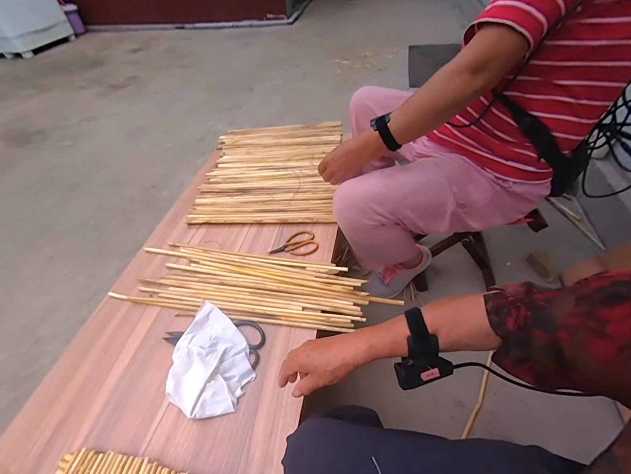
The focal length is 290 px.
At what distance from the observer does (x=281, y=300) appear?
0.618 m

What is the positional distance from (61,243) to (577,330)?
1.497 meters

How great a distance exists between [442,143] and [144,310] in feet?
2.491

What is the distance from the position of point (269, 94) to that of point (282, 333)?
161.9 cm

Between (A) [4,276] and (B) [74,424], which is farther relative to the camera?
(A) [4,276]

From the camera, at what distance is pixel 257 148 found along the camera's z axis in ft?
3.260

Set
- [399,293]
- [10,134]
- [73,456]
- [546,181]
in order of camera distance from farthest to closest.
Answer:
[10,134]
[399,293]
[546,181]
[73,456]

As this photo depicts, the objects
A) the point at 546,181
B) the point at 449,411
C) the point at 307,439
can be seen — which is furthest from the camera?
the point at 449,411

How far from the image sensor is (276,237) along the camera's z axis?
2.426ft

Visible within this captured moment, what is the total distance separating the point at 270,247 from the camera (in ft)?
2.366

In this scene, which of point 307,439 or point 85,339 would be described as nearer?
point 307,439

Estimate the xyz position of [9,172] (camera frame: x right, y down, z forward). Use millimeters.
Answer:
(-1452, -305, 1396)

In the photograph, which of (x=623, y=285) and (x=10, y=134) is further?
(x=10, y=134)

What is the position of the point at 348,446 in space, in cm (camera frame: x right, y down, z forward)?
(4.0, 25.5, 35.9)

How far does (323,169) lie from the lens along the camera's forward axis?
67.2 centimetres

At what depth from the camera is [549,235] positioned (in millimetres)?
928

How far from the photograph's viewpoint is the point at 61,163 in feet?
4.804

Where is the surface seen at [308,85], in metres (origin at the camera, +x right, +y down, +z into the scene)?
(-0.044, -0.910, 1.767)

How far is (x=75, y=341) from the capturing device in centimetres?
59.9

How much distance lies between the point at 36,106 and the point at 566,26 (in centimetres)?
257.5

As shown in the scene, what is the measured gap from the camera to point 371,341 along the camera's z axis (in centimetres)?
37.1

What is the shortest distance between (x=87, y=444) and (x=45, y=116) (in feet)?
6.716

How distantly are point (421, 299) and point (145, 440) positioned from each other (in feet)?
2.407
